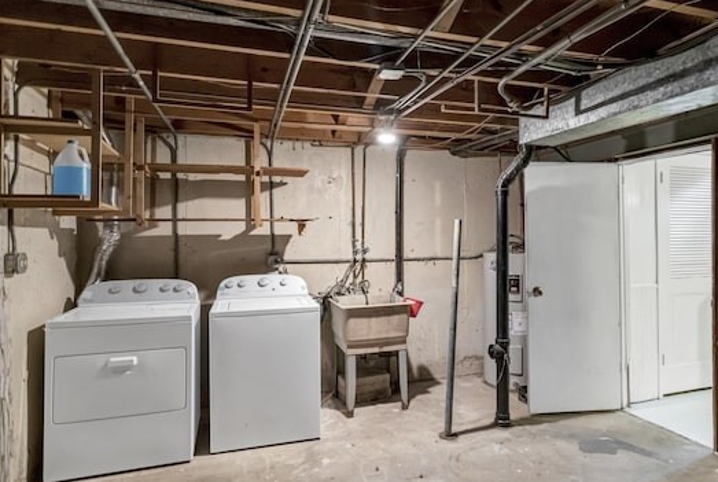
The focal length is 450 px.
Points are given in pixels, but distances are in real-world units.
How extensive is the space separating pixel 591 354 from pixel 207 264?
120 inches

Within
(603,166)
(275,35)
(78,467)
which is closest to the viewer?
(275,35)

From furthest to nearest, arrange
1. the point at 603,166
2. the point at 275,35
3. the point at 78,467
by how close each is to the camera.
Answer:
the point at 603,166 → the point at 78,467 → the point at 275,35

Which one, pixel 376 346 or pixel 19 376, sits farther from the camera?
pixel 376 346

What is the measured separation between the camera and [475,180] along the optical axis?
431 centimetres

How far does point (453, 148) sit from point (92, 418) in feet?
11.2

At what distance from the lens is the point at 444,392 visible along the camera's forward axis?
3.84 m

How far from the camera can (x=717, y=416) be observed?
2600 millimetres

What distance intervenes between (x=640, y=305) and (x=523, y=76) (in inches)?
85.6

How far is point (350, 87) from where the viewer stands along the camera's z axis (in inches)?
104

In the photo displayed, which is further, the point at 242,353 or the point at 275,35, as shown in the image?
the point at 242,353

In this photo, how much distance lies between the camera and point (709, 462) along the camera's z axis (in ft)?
8.20

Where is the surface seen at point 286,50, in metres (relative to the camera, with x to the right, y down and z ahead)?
(-0.33, -0.88, 2.09)

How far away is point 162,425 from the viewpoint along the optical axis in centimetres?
270

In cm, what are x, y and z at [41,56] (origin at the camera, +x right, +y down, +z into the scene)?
(-148, -86, 218)

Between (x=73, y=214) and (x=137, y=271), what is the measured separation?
2.92 feet

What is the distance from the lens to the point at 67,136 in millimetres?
2335

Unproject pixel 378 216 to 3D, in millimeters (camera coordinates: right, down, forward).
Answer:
(183, -225, 4075)

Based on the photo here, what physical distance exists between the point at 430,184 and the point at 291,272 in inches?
60.0

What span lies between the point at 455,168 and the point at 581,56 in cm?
214

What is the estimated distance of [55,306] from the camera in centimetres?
291

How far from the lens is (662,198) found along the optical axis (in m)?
3.48

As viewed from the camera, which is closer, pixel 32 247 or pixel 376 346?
pixel 32 247
